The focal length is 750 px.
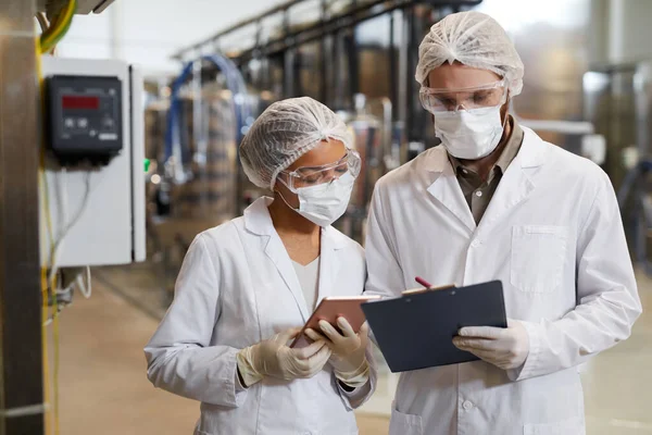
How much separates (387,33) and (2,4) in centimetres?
508

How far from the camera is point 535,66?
525 centimetres

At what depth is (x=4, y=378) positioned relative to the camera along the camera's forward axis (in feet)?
3.10

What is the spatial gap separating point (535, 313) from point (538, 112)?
13.3ft

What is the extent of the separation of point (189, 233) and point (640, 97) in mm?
5936

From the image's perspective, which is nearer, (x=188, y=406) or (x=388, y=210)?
(x=388, y=210)

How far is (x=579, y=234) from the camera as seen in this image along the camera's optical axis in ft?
5.24

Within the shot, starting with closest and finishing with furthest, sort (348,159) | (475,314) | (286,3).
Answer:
(475,314) → (348,159) → (286,3)

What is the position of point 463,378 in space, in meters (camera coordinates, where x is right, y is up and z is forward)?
(0.30, -0.35, 1.63)

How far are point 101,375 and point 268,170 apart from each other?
3301 millimetres

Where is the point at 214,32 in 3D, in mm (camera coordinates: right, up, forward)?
(-1467, 2441, 9906)

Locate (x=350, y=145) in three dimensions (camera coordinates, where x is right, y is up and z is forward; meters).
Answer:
(0.06, 0.17, 1.74)

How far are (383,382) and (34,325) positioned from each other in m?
3.54

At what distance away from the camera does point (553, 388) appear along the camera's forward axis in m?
1.60

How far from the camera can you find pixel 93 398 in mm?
4117

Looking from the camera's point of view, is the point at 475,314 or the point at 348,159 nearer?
the point at 475,314

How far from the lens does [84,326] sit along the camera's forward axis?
592 centimetres

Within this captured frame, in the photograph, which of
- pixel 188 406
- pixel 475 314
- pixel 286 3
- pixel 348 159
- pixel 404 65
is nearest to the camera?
pixel 475 314

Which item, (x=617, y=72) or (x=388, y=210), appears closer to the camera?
(x=388, y=210)

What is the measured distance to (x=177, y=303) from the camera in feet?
5.19

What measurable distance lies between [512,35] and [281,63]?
140 inches

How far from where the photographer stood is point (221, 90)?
6.66 metres

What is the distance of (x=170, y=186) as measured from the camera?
6.80 m
